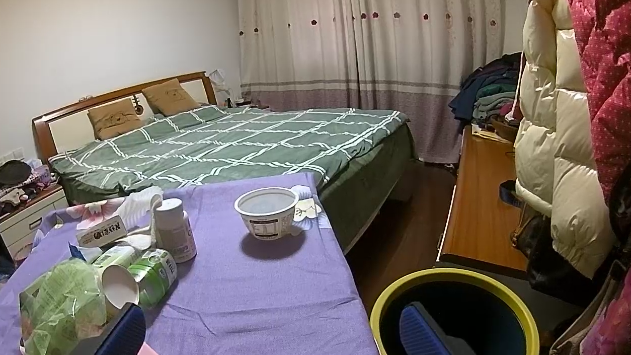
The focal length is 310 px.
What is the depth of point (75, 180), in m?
1.698
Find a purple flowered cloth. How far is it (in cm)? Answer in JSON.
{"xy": [275, 294], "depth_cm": 35.1}
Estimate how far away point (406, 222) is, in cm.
190.7
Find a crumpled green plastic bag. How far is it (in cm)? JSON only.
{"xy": [61, 304], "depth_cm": 23.4}
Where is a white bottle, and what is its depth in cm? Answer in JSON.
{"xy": [174, 231], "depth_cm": 40.7}
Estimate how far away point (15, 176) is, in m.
1.597
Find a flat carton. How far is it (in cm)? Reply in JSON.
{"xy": [101, 236], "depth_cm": 38.2}
